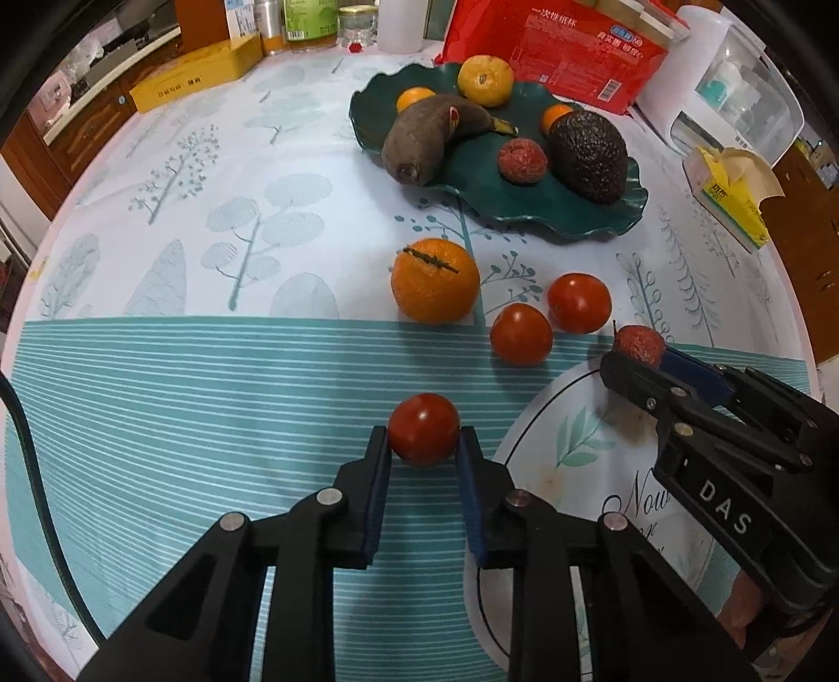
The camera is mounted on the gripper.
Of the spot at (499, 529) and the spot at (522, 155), the spot at (522, 155) is lower.
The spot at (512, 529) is 0.064 m above the tabletop.
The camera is 0.138 m above the tabletop.
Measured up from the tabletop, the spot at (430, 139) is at 0.051 m.
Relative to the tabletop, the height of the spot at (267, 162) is 0.000 m.
